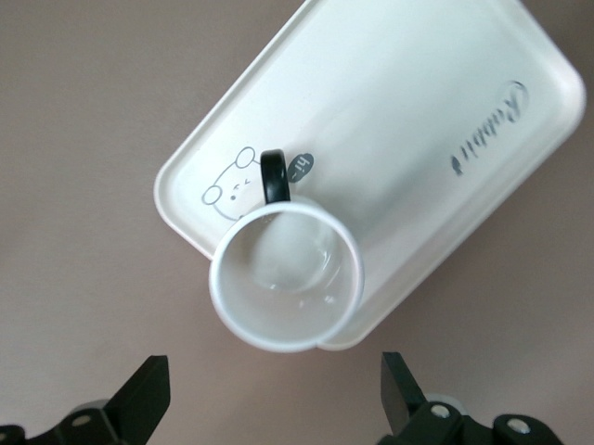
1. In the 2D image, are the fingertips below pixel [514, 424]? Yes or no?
no
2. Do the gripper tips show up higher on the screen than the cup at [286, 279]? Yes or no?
no
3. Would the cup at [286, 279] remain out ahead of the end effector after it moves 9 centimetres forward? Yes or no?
yes
